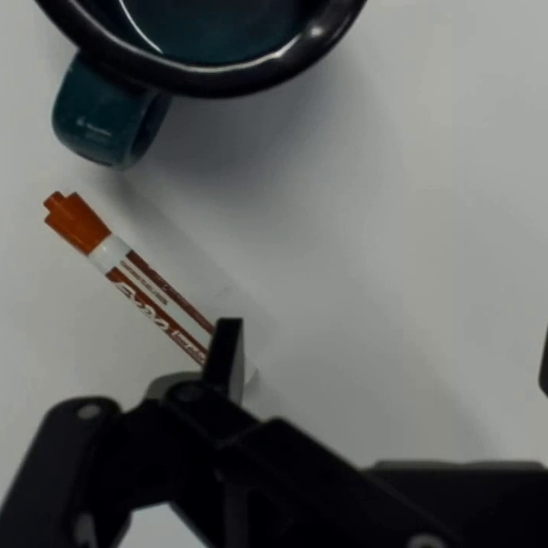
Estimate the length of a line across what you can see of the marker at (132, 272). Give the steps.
True size ≈ 1.7 cm
Edge pixels: (117, 289), (144, 260)
Apparent size = √((144 - 117)² + (289 - 260)²) = 40 px
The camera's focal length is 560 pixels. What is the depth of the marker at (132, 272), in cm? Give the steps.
Depth = focal length · true size / apparent size = 560 · 1.7 / 40 = 23.8 cm
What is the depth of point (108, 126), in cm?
17.2
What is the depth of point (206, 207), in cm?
26.0
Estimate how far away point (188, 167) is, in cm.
25.4
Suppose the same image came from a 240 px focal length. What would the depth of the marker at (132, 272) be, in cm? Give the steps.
Depth = focal length · true size / apparent size = 240 · 1.7 / 40 = 10.2 cm
